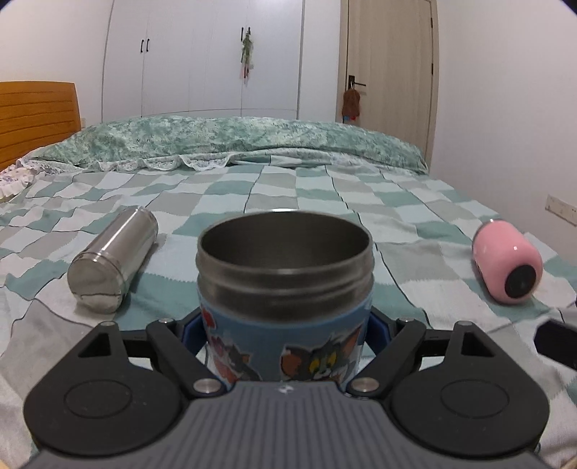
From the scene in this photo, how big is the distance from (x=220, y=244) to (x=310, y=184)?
0.578 meters

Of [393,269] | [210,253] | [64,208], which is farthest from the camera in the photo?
[64,208]

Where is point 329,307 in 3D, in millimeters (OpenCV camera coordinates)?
(14, 23, 91)

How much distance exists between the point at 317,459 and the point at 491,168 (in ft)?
6.708

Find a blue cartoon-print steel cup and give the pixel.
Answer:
(285, 274)

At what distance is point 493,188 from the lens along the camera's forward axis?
1.420 meters

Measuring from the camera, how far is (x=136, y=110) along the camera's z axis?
1.826 meters

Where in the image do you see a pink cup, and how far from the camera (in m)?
[507, 269], 0.225 m

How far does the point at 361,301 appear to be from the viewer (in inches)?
3.93

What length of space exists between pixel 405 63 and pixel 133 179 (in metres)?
2.254

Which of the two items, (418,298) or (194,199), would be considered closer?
(418,298)

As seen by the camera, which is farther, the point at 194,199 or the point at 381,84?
the point at 381,84

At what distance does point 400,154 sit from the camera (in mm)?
969

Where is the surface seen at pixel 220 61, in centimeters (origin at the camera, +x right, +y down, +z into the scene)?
(-52.8, -140.3, 172.7)

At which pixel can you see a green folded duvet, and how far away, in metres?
[230, 140], 0.888 metres

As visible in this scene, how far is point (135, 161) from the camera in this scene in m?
0.835

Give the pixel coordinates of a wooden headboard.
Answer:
(35, 118)

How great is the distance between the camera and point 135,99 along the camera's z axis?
1785 mm

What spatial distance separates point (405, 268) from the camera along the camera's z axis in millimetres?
315

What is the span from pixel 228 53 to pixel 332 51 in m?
0.821

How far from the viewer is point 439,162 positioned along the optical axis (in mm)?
2052
